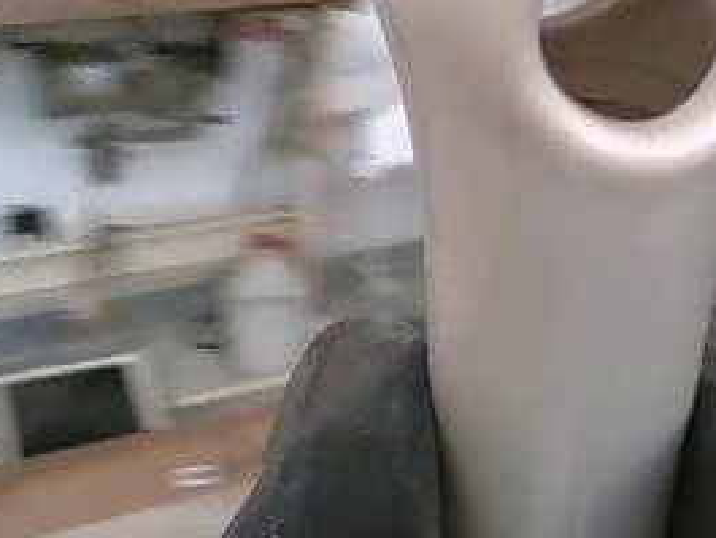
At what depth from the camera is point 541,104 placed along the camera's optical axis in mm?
63

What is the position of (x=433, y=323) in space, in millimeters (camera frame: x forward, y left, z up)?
(80, -6, -4)

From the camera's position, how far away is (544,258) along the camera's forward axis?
6.8 cm

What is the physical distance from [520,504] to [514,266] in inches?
0.82

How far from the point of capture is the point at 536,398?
75 mm

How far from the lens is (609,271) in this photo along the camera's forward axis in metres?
0.068

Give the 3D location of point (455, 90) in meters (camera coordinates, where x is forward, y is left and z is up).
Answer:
(0.066, -0.006, 0.011)

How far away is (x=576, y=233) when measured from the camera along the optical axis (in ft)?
0.218

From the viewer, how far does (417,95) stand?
6.9 centimetres

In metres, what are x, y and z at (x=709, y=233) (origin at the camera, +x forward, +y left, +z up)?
(0.071, -0.023, 0.002)

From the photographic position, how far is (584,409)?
2.92 inches

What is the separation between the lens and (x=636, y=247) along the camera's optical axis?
0.222 feet

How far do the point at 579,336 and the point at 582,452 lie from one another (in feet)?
0.035

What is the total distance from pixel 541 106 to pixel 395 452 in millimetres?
29

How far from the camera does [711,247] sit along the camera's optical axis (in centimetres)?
7.2
